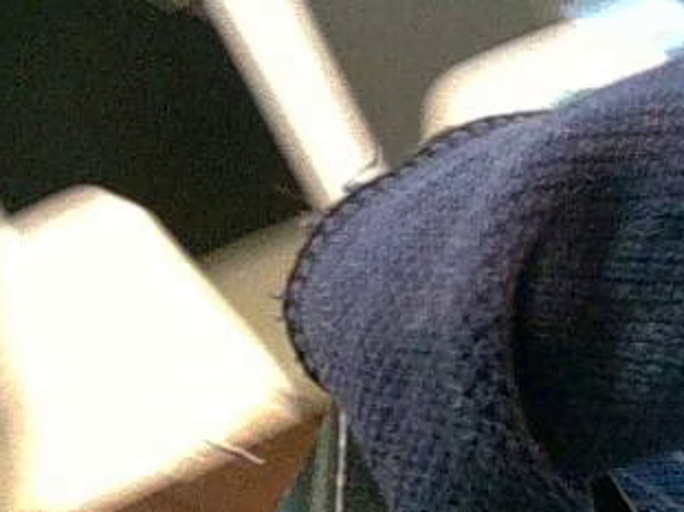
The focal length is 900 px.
dist the surface at x=396, y=201 to the surface at x=509, y=403 (millimetres) = 26
distance from camera to the surface at x=410, y=337 (millimetres) = 68
viewer distance to the surface at x=388, y=423 (millimetres) = 70
the surface at x=478, y=201 depth estimate (millimetres) = 68
camera range to the surface at x=509, y=403 (millimetres) = 63
